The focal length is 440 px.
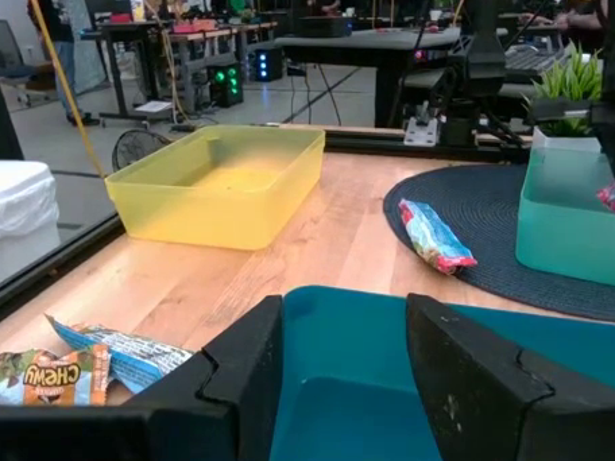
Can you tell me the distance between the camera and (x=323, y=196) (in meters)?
0.580

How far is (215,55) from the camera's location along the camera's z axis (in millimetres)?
4318

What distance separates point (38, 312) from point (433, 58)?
3.195 ft

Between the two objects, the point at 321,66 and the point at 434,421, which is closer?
the point at 434,421

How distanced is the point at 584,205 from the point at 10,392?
59.3 cm

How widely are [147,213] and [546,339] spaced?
376mm

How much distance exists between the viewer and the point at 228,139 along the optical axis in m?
0.657

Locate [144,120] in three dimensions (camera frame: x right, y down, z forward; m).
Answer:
(-1.406, -0.949, 3.741)

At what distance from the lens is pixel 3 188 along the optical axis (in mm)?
1280

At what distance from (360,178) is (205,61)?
3869 millimetres

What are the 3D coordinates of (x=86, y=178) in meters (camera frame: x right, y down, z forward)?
(-1.579, -0.371, 3.088)

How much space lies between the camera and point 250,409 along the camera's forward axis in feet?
0.223

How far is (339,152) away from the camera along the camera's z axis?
741mm

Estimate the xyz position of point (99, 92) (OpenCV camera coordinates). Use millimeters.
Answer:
(-2190, -1451, 4527)

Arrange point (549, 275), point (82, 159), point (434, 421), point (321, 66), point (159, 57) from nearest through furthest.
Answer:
point (434, 421) < point (549, 275) < point (321, 66) < point (82, 159) < point (159, 57)

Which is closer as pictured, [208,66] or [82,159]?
[82,159]

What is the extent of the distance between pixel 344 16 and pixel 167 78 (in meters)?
3.248

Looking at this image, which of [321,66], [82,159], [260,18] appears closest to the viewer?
[321,66]

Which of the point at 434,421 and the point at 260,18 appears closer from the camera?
the point at 434,421

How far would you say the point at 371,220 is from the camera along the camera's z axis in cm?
51.1

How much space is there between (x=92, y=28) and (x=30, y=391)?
161.49 inches

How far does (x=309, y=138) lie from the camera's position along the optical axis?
0.619m

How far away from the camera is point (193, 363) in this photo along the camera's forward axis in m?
0.070
